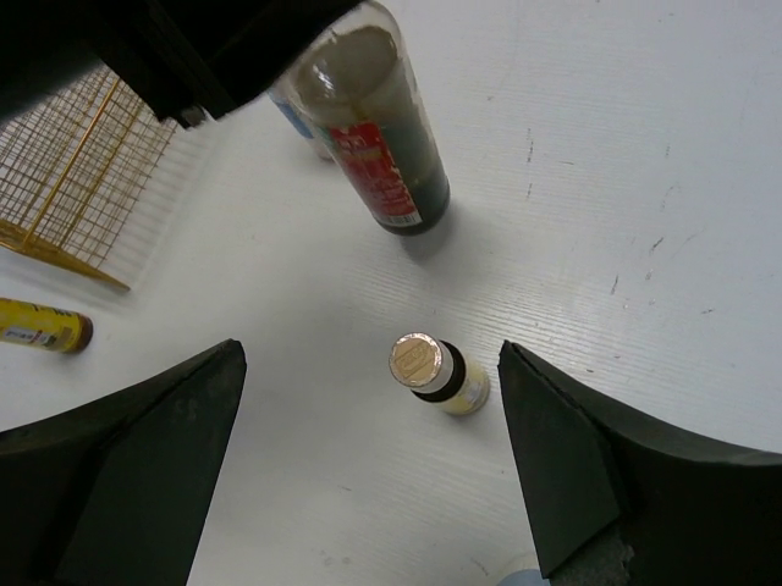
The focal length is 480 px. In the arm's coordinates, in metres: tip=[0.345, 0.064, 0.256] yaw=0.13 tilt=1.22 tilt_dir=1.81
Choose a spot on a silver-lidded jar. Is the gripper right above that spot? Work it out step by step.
Silver-lidded jar: at (444, 377)
Going straight down, the gripper lands at: (442, 396)
Gap right in the image ~ 0.004 m
Gap up in the image ~ 0.008 m
Image right, in the arm's axes = (cos(yaw), sin(yaw)) = (cos(0.13), sin(0.13)) = (0.992, 0.130)
Image up, in the arm's axes = (-sin(yaw), cos(yaw)) = (-0.130, 0.992)
Move = gap right * image right + gap up * image up = 0.004 * (0.992, 0.130) + 0.008 * (-0.130, 0.992) = (0.003, 0.008) m
Target = tip + move = (0.345, 0.064) + (0.003, 0.008) = (0.348, 0.072) m
Distance to move = sqrt(0.003**2 + 0.008**2) = 0.009 m
Lined up (within 0.02 m)? 0.009 < 0.02, so yes
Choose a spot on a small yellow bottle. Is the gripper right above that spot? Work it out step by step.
Small yellow bottle: at (28, 324)
Going straight down, the gripper lands at: (442, 396)
Gap right in the image ~ -0.399 m
Gap up in the image ~ 0.080 m
Image right, in the arm's axes = (cos(yaw), sin(yaw)) = (cos(0.13), sin(0.13)) = (0.992, 0.130)
Image up, in the arm's axes = (-sin(yaw), cos(yaw)) = (-0.130, 0.992)
Move = gap right * image right + gap up * image up = -0.399 * (0.992, 0.130) + 0.080 * (-0.130, 0.992) = (-0.406, 0.027) m
Target = tip + move = (0.345, 0.064) + (-0.406, 0.027) = (-0.061, 0.091) m
Distance to move = sqrt((-0.406)**2 + 0.027**2) = 0.407 m
Lined up (within 0.02 m)? 0.407 >= 0.02, so no
